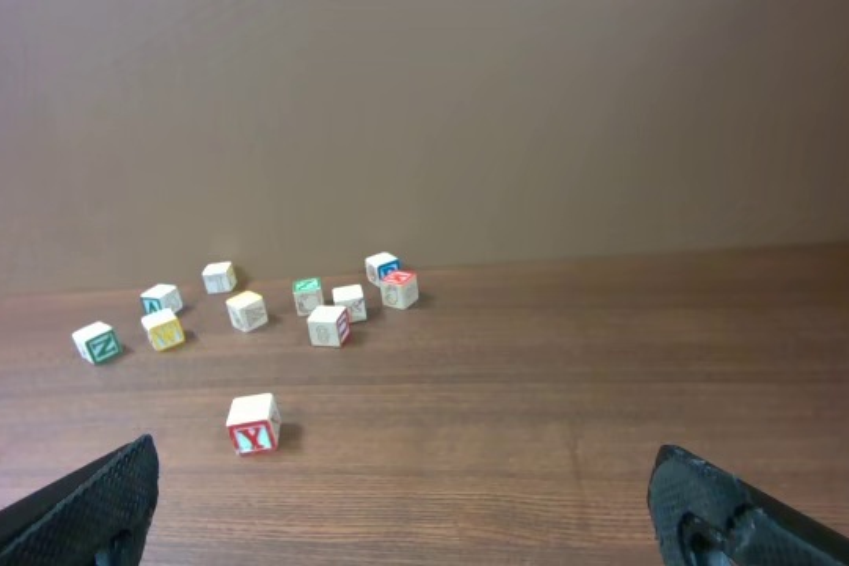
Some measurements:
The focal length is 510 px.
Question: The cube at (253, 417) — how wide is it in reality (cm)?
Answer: Approximately 3.6 centimetres.

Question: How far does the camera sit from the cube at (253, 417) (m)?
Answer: 0.367 metres from the camera.

